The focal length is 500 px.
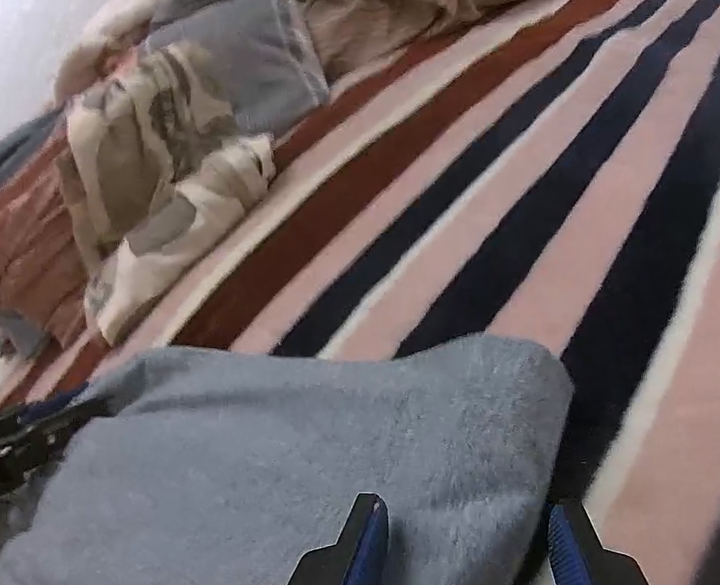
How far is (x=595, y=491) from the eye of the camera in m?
0.12

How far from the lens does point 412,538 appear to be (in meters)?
0.11

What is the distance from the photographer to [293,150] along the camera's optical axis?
1.560 ft

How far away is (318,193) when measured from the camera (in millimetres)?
373

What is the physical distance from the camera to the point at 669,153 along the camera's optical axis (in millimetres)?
228

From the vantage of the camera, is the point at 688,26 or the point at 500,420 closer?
the point at 500,420

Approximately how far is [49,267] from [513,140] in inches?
16.73

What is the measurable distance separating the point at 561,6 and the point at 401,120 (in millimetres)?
359

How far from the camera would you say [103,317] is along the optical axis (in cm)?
34.9

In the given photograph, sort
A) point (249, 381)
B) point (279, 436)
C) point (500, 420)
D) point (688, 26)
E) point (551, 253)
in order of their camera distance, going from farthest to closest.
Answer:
point (688, 26)
point (551, 253)
point (249, 381)
point (279, 436)
point (500, 420)

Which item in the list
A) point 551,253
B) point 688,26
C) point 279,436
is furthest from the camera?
point 688,26

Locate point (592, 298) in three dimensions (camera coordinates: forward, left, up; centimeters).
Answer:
(17.8, -8.9, 0.0)

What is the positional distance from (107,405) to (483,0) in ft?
2.11

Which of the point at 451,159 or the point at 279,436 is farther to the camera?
the point at 451,159

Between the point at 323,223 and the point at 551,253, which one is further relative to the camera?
the point at 323,223

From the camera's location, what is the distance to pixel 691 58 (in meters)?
0.31

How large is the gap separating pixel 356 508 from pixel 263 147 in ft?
1.18

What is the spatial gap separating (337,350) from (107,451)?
0.385 ft

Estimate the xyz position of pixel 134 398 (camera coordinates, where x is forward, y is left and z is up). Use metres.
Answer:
(0.227, 0.113, -0.046)

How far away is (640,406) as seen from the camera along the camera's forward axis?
0.14m

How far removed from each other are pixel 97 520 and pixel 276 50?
0.54 metres

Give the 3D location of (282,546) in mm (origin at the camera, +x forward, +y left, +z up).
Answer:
(129, 25, -70)

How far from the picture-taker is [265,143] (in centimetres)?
41.0
